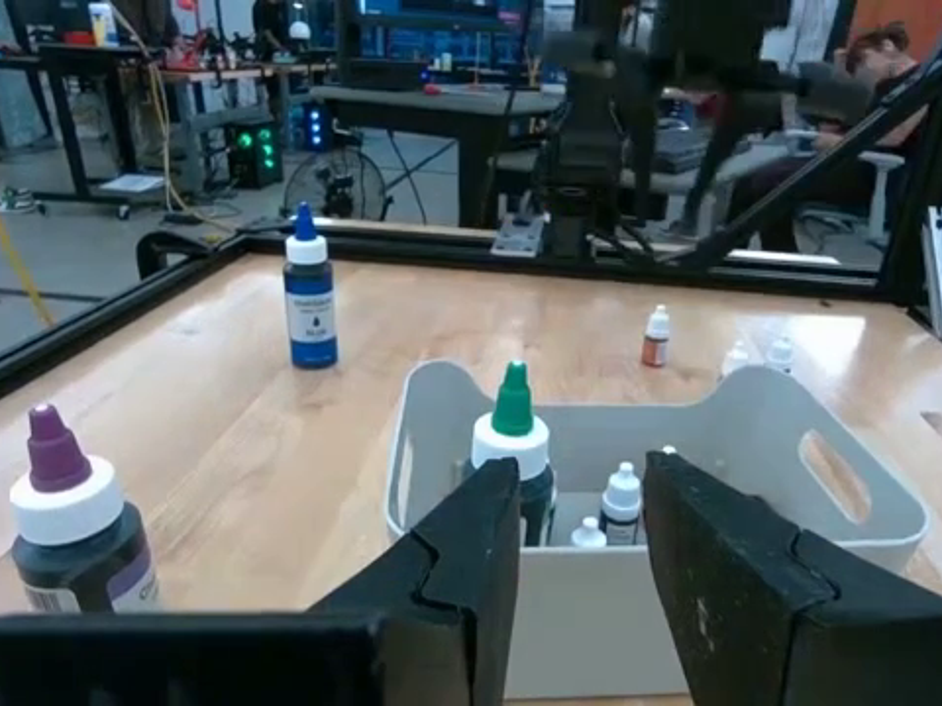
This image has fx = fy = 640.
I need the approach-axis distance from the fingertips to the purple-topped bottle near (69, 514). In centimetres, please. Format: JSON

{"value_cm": 5.8}

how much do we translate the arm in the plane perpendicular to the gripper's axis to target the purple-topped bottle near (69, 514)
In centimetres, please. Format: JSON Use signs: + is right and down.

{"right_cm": -13.9, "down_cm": 4.9}

